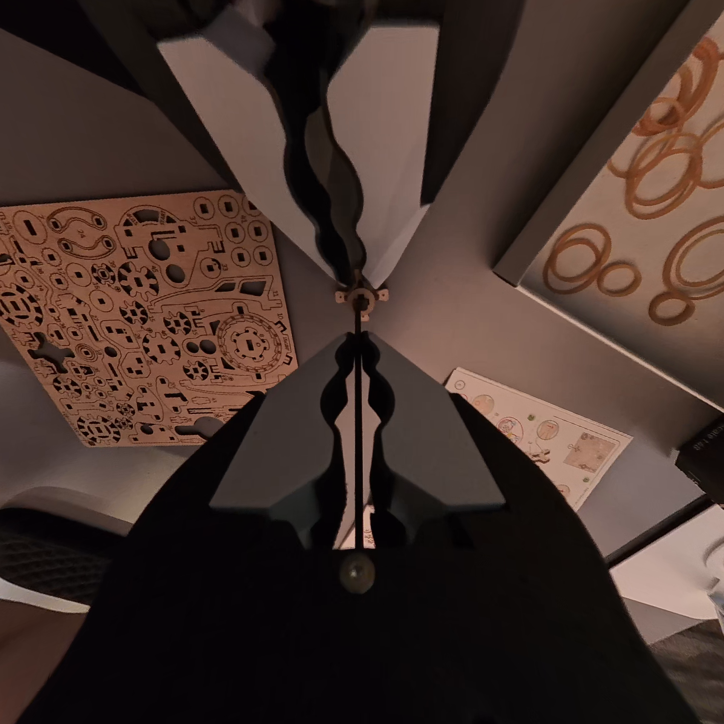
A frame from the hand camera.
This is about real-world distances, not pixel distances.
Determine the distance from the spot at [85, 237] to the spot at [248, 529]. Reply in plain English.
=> Between the spot at [85, 237] and the spot at [248, 529], the distance is 18.9 centimetres.
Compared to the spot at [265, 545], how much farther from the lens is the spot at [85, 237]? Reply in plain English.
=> From the camera, the spot at [85, 237] is more distant than the spot at [265, 545] by 10.4 centimetres.
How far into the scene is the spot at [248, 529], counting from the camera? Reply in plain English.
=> In this image, the depth of the spot at [248, 529] is roughly 6.0 centimetres.
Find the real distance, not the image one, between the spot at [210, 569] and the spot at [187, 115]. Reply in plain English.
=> The distance from the spot at [210, 569] to the spot at [187, 115] is 11.1 centimetres.
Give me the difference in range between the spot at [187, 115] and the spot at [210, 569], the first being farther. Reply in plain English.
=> How much farther the spot at [187, 115] is than the spot at [210, 569] from the camera: 3.1 centimetres.
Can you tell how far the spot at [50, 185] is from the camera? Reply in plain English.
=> Along the camera's viewing axis, the spot at [50, 185] is 15.1 centimetres out.
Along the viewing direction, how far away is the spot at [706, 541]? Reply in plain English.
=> The camera's distance to the spot at [706, 541] comes out to 25.9 centimetres.
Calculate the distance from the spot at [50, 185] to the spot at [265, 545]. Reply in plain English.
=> The distance from the spot at [50, 185] to the spot at [265, 545] is 20.6 centimetres.
